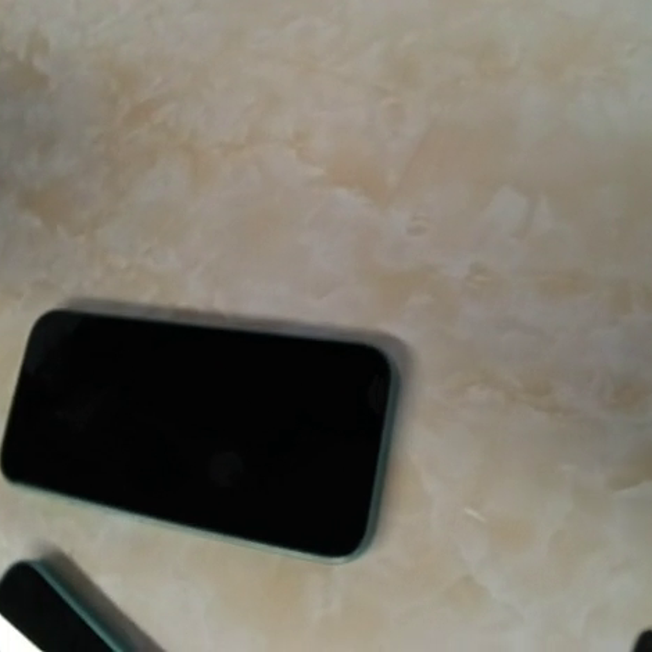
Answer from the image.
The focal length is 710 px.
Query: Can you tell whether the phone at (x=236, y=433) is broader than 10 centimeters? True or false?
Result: False.
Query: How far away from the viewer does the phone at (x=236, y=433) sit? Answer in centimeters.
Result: 23.3 centimeters.
